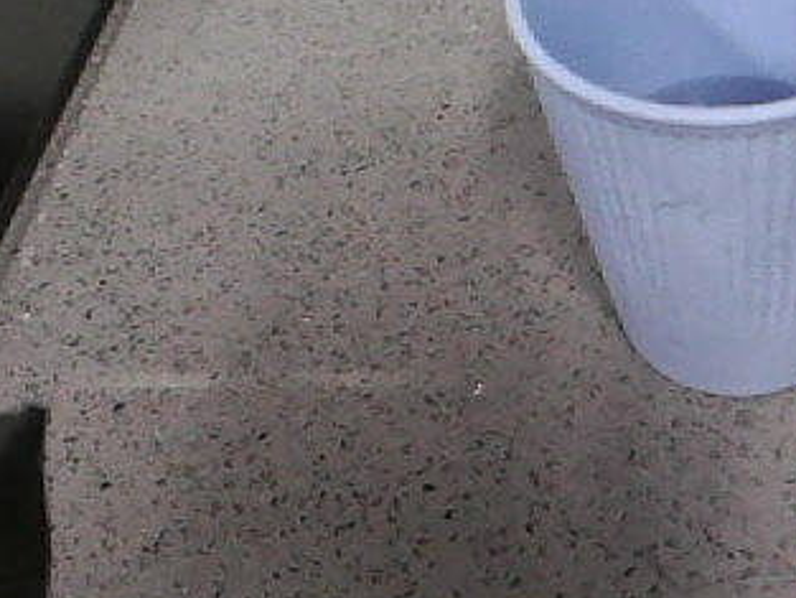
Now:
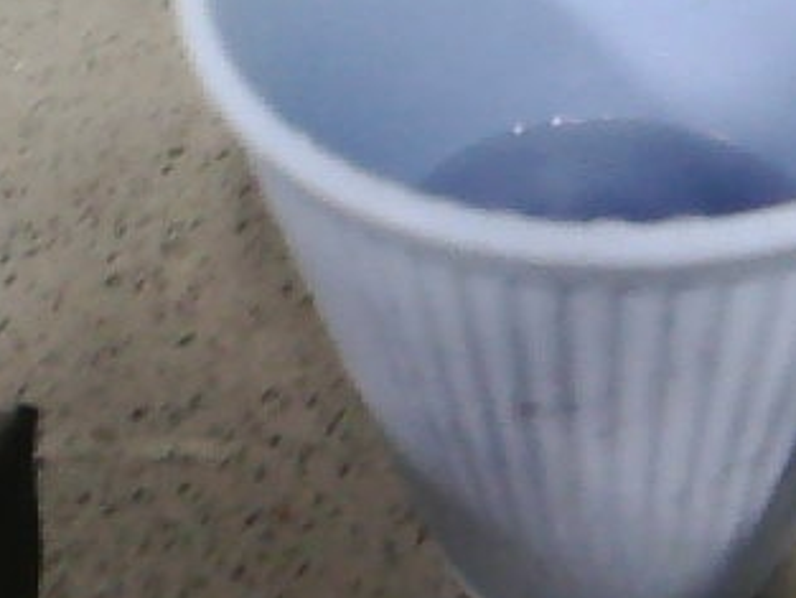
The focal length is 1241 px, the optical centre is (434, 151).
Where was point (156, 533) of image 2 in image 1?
[460, 322]
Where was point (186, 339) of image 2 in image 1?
[465, 217]
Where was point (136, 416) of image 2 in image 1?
[439, 260]
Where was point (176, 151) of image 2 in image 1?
[445, 105]
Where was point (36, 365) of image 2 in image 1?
[374, 233]
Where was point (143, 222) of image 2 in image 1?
[429, 149]
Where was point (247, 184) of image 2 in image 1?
[495, 124]
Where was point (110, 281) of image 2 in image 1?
[413, 184]
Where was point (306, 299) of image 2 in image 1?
[540, 192]
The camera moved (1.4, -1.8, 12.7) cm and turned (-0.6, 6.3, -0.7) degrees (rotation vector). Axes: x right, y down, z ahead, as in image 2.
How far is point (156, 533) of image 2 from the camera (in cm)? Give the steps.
Same point in image 1: (460, 322)
Lens distortion: small
Corrected for the turn = (460, 322) rotated by (0.6, -6.3, 0.7) degrees = (321, 309)
Parallax in y = 309 − 533 = -224 px
Pixels from centre = 309 − 151 = 158 px
Depth = (focal length × move down − pixels from centre × move ahead) / parallax = (1241 × (-1.8) − 158 × 12.7) / (-224) = (-2233.8 − 2006.6) / (-224) = -4240.4 / (-224) = 18.9 cm
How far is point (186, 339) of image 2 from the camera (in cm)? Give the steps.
Same point in image 1: (465, 217)
Lens distortion: small
Corrected for the turn = (465, 217) rotated by (0.6, -6.3, 0.7) degrees = (328, 204)
Parallax in x = 328 − 186 = 142 px
Pixels from centre = 328 − 434 = -106 px
Depth = (focal length × move right − pixels from centre × move ahead) / parallax = (1241 × 1.4 − (-106) × 12.7) / 142 = (1737.4 − (-1346.2)) / 142 = 3083.6 / 142 = 21.7 cm
